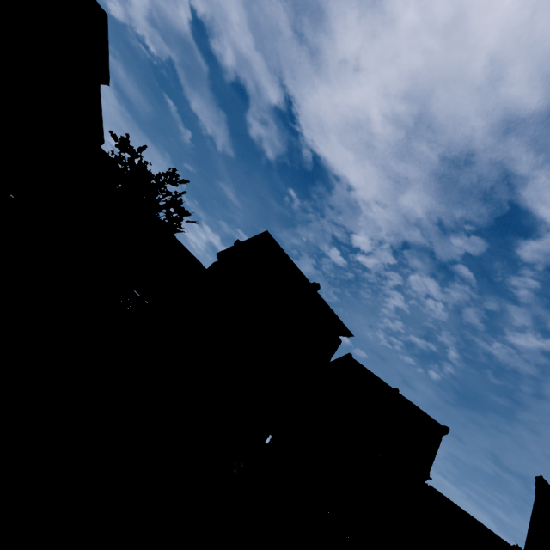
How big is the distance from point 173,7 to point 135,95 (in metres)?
24.3

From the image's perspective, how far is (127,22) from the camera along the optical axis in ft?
231

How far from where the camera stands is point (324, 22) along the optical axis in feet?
262

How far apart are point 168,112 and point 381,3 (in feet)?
224

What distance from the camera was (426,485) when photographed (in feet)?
72.6

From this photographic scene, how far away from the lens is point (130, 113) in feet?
250

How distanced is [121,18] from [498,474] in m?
161

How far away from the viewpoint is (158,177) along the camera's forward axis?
10.4m

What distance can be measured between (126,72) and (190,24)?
71.2 feet

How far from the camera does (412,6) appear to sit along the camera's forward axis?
78.4 metres

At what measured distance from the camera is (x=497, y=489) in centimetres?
7875

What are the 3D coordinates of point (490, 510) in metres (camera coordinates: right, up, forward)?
(60.52, -66.08, 77.31)

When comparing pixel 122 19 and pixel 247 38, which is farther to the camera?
pixel 247 38

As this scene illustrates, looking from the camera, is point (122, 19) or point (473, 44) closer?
point (122, 19)

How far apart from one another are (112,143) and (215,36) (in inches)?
1644

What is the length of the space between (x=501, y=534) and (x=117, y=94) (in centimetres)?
15802

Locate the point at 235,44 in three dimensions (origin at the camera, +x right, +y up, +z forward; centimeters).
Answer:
(-1124, 6634, 7906)

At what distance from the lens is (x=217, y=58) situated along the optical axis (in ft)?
260

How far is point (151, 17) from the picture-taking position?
2822 inches

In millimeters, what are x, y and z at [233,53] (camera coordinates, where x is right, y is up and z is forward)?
(-12106, 64274, 79875)

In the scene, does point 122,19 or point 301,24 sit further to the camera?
point 301,24
